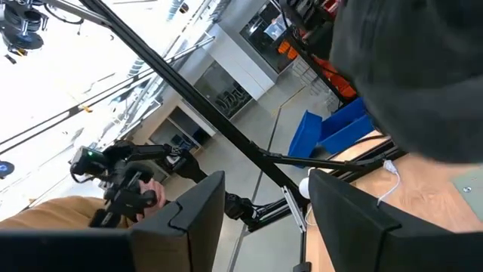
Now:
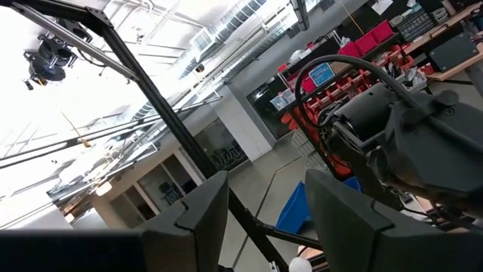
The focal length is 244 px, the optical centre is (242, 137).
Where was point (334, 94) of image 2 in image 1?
[333, 9]
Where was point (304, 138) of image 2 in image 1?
[305, 65]
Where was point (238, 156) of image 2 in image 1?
[241, 97]
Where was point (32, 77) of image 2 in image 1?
[9, 49]
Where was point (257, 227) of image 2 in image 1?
[264, 157]
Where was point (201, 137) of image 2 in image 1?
[202, 84]
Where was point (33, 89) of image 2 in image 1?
[16, 62]
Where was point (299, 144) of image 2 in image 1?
[301, 73]
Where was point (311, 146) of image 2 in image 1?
[313, 73]
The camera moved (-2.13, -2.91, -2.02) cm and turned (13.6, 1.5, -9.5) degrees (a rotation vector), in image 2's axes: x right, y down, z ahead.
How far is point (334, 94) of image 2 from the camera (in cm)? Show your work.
Match in image 1: (333, 9)
Lens distortion: small
Without the rotation = (333, 9) rotated by (-13.6, -1.5, 9.5) degrees = (332, 91)
Disparity in y = 91 - 94 = -3 px, too small to triangulate
Estimated depth ≈ 217.4 cm
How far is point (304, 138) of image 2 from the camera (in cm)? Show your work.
Match in image 1: (305, 65)
Lens distortion: small
Without the rotation = (305, 65) rotated by (-13.6, -1.5, 9.5) degrees = (302, 135)
Disparity in y = 135 - 138 = -3 px, too small to triangulate
Estimated depth ≈ 289.5 cm
